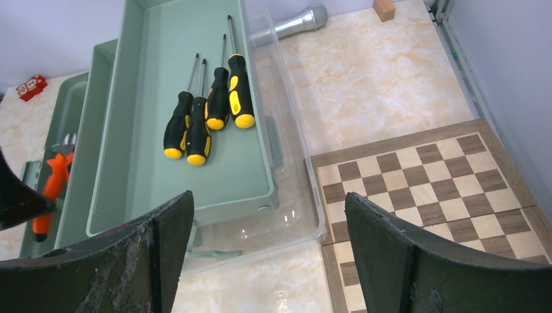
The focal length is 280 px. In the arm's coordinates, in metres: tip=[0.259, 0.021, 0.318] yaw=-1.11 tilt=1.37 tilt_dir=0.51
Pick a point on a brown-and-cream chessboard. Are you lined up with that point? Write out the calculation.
Brown-and-cream chessboard: at (437, 175)
Going straight down, the gripper lands at: (318, 269)
Gap right in the picture ≈ 0.185 m
Gap up in the picture ≈ 0.120 m
Picture right, in the arm's axes = (cos(yaw), sin(yaw)) = (cos(-1.11), sin(-1.11)) = (0.445, -0.896)
Picture up, in the arm's axes = (-sin(yaw), cos(yaw)) = (0.896, 0.445)
Move = gap right * picture right + gap up * picture up = 0.185 * (0.445, -0.896) + 0.120 * (0.896, 0.445) = (0.190, -0.112) m
New position = tip + move = (0.259, 0.021) + (0.190, -0.112) = (0.449, -0.091) m
Distance to move = sqrt(0.190^2 + (-0.112)^2) = 0.221 m
Lined up (within 0.02 m)? 0.221 >= 0.02, so no
